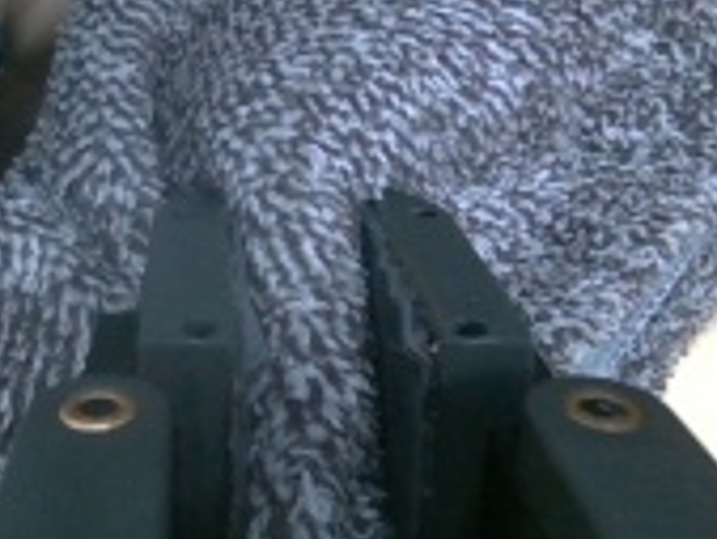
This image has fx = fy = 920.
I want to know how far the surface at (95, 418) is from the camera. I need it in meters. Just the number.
0.067
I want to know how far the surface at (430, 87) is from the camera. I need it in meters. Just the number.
0.102
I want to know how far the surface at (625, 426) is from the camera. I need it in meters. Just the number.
0.073
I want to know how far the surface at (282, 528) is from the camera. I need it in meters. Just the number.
0.081
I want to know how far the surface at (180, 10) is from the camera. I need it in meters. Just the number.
0.112
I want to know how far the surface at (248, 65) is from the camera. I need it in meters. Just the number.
0.102
